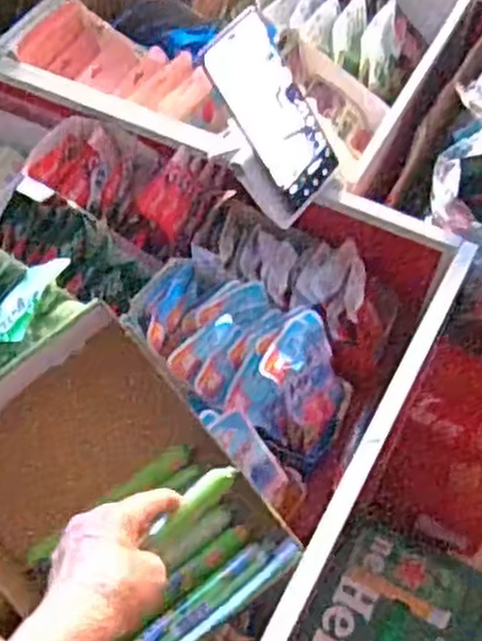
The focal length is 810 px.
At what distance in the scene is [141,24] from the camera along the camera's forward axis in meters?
0.946

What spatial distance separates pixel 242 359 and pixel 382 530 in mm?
364

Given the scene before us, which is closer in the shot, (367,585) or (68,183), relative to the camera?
(68,183)

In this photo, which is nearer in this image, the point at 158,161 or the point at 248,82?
the point at 248,82

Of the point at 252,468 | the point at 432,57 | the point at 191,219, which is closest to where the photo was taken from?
the point at 252,468

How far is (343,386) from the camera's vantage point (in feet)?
2.403

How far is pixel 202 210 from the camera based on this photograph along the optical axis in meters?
0.764

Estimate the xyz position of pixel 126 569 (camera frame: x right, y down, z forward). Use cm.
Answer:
(-6.6, 14.3, 45.7)

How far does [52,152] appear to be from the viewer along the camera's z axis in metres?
0.798

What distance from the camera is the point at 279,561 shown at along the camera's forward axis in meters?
0.593

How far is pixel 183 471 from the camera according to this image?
2.033 ft

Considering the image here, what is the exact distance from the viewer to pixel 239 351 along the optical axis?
0.700 metres

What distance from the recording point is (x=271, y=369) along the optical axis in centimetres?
67.7

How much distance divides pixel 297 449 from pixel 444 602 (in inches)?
12.89

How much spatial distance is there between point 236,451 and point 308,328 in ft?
0.414

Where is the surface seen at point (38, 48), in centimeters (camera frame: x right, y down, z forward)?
(-22.8, -30.6, 90.4)

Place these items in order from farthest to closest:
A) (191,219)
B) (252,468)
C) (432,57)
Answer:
(432,57)
(191,219)
(252,468)

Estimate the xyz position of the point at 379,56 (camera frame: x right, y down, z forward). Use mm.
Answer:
(162, -310, 955)

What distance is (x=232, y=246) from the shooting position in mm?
766

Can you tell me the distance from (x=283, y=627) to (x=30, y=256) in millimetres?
429

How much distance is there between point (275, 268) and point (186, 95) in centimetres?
24.2

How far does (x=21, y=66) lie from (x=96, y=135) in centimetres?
13.4

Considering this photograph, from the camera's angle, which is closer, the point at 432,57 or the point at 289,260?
the point at 289,260
